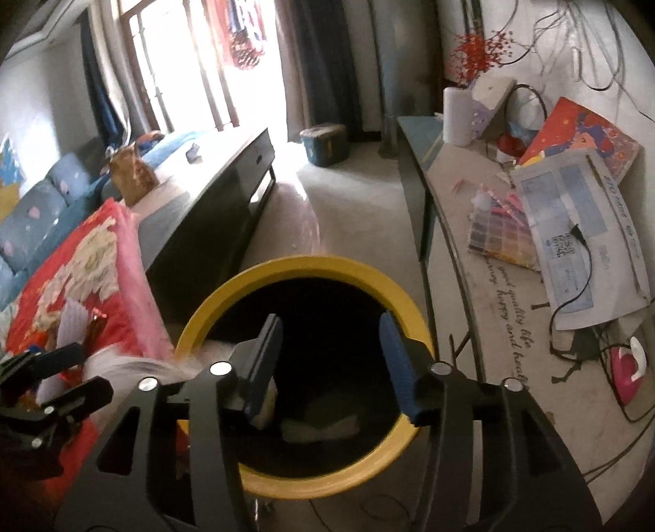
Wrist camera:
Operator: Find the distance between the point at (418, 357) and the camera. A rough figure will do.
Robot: 0.08m
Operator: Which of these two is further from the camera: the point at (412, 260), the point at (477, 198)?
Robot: The point at (412, 260)
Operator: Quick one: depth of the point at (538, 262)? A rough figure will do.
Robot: 0.32m
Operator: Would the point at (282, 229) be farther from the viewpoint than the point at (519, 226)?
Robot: Yes
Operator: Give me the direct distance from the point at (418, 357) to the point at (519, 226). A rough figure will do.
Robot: 0.44m
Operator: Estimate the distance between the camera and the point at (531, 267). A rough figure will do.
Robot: 0.33m
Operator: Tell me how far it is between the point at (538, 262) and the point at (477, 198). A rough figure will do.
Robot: 0.19m
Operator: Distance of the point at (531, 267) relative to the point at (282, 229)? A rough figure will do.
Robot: 1.10m
